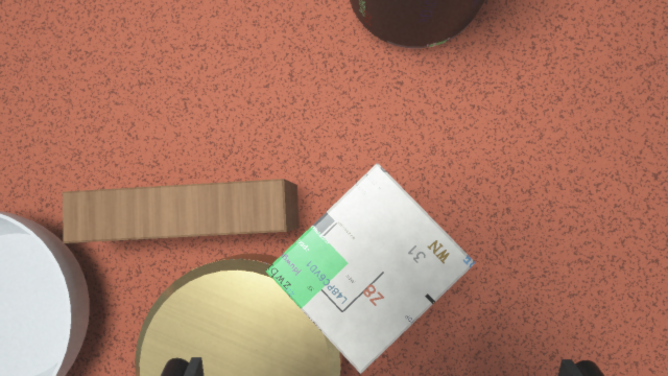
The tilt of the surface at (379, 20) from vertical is 0 degrees.
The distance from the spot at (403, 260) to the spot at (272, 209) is 6.8 cm.
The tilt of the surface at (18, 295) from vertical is 90 degrees.
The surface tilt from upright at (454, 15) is 0 degrees.
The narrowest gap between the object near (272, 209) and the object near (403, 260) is 0.8 cm.
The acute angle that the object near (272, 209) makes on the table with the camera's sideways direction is 3 degrees.
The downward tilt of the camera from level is 86 degrees.
